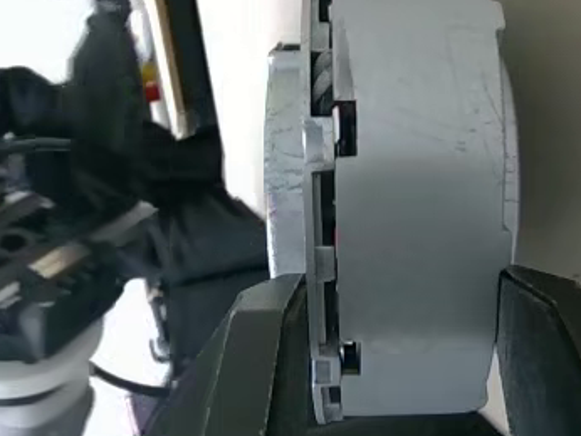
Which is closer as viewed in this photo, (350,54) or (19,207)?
(350,54)

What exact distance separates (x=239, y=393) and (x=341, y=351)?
0.123 ft

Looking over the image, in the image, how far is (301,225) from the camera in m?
0.100

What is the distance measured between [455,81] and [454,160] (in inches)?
0.46

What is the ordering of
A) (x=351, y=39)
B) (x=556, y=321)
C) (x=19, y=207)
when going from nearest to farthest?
(x=556, y=321), (x=351, y=39), (x=19, y=207)

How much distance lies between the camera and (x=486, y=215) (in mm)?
91

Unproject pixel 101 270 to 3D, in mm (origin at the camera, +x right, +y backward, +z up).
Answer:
(-60, -213, -17)

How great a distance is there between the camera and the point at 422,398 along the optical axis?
0.347 ft

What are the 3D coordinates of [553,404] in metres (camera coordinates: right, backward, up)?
(0.030, -0.074, -0.021)

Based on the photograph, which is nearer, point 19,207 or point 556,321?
point 556,321

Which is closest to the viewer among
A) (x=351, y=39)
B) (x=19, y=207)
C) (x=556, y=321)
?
(x=556, y=321)

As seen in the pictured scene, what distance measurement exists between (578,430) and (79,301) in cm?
16.7

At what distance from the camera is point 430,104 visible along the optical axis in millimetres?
92

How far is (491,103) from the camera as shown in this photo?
0.299 ft

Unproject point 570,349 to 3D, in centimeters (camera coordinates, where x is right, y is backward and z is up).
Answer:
(3.1, -7.2, -1.5)

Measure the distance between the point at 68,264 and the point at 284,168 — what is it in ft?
0.390

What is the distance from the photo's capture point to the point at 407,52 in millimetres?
95

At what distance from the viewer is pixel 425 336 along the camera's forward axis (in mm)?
98

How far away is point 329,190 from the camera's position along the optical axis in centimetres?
9.5

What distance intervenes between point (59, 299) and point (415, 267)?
0.135 m

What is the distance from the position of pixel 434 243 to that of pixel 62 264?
0.453 feet

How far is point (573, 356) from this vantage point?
0.070 metres

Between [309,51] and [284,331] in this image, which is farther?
[309,51]
